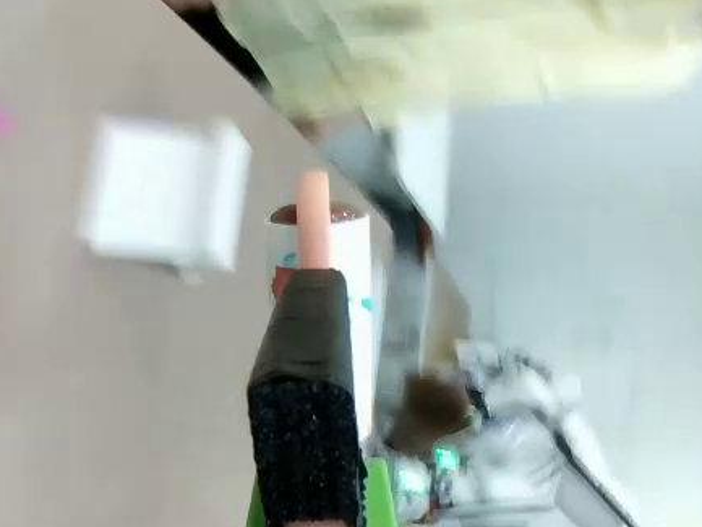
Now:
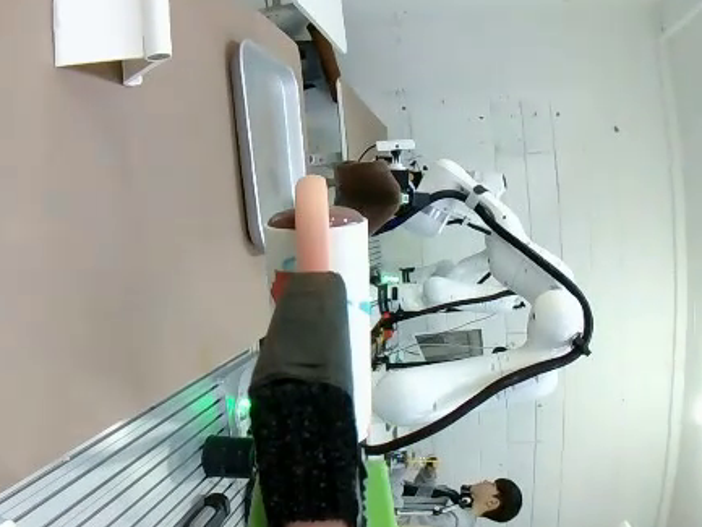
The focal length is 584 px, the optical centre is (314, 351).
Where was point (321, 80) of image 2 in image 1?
[413, 247]
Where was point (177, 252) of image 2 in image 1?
[204, 465]
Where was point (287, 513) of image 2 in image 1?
on the gripper
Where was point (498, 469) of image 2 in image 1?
out of view
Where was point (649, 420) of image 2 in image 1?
out of view
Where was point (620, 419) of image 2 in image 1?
out of view
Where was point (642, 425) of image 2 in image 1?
out of view
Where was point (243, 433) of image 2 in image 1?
out of view
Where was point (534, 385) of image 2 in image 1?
out of view
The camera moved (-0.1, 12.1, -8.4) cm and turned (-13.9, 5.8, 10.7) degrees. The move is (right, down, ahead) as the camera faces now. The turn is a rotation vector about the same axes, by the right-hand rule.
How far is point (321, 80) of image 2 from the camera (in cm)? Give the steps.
Match in image 1: (413, 247)
Lens distortion: too large to triangulate
Estimated depth ≈ 376.4 cm
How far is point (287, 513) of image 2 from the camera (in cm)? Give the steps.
Match in image 1: it moves with the camera, so can't triangulate
Estimated depth ≈ 10.6 cm
